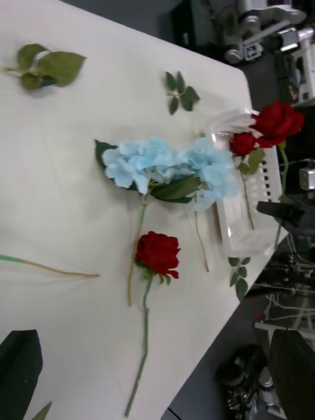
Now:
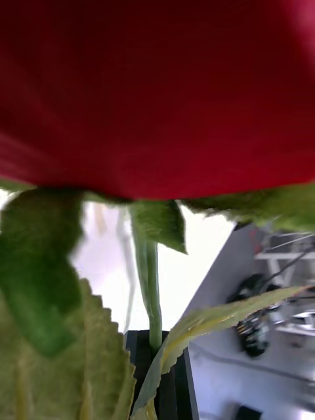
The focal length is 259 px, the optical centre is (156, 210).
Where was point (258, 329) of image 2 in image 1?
[250, 407]
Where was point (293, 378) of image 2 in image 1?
out of view
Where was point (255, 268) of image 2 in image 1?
[253, 337]
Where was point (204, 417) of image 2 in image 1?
out of view
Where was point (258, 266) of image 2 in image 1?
[256, 336]
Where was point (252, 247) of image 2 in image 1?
[252, 313]
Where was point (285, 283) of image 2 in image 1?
hidden
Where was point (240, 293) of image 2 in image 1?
[234, 362]
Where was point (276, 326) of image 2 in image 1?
[268, 408]
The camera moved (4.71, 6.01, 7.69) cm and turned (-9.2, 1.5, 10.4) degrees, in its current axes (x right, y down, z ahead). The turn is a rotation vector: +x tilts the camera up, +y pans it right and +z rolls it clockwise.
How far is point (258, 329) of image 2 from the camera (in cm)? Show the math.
In image 1: (250, 407)
Lens distortion: too large to triangulate
Depth by eye ≈ 219.9 cm
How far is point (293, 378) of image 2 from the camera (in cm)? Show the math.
In image 1: out of view, so can't triangulate
Depth by eye ≈ 327.4 cm
